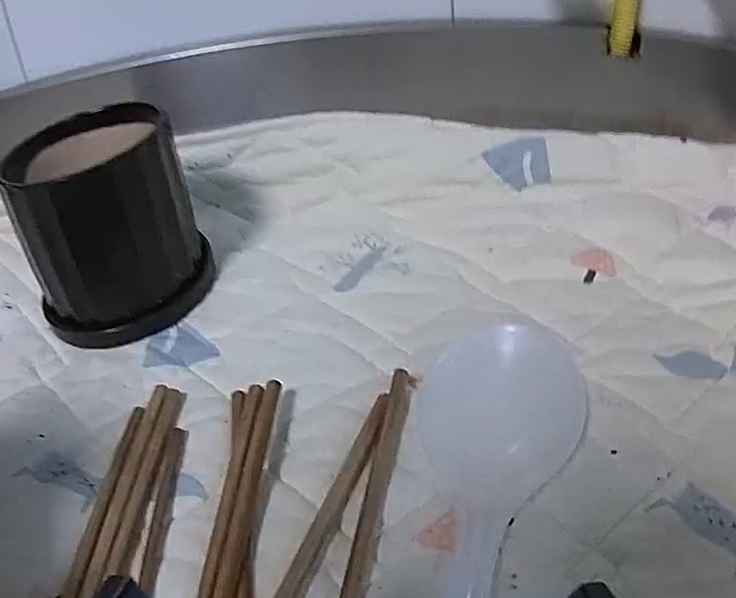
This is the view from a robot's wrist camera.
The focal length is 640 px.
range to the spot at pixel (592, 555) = 22.5 cm.
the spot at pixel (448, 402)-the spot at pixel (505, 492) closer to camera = The spot at pixel (505, 492).
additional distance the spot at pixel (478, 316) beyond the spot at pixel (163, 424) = 5.0 cm.
